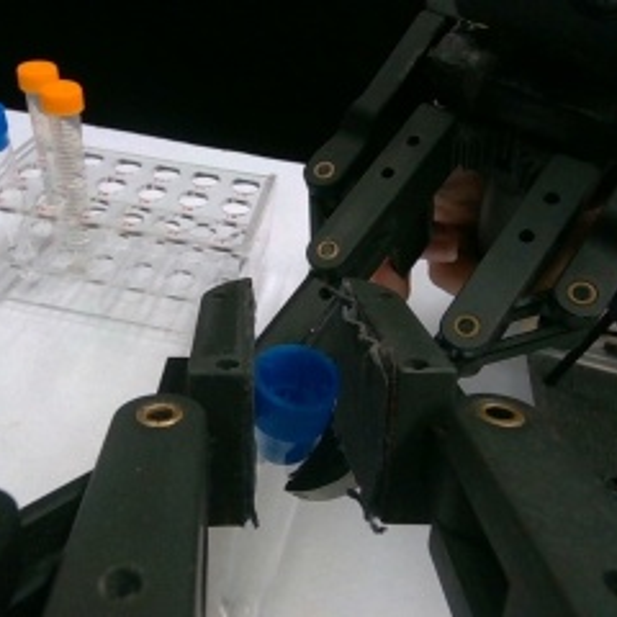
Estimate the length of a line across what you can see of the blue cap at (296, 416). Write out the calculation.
True span ≈ 1.9 cm
Edges: (296, 345), (296, 461)
Span in the image = 461 - 345 = 116 px
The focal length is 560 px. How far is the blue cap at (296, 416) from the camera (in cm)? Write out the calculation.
Depth = focal length · true span / span in the image = 560 · 1.9 / 116 = 9.2 cm
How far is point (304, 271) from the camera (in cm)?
38.1
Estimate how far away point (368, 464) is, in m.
0.08
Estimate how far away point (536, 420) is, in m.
0.07
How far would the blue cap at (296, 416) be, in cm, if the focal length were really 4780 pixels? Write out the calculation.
Depth = focal length · true span / span in the image = 4780 · 1.9 / 116 = 78.3 cm
